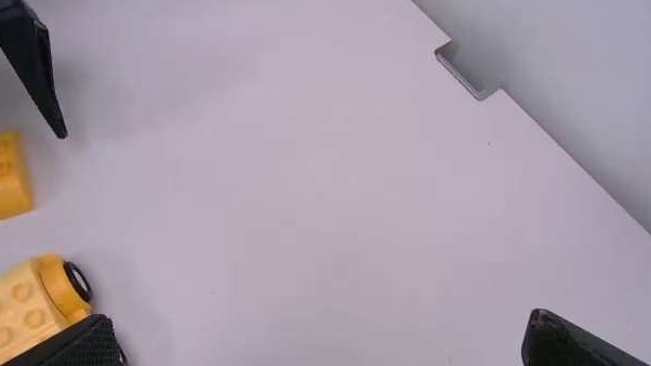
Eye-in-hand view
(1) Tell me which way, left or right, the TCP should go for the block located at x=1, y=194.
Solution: Left.
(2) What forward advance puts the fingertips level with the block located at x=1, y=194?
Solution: Roughly 0.163 meters.
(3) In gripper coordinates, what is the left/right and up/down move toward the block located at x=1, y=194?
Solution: 0.200 meters to the left / 0.051 meters down.
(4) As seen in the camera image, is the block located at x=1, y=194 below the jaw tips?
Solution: No.
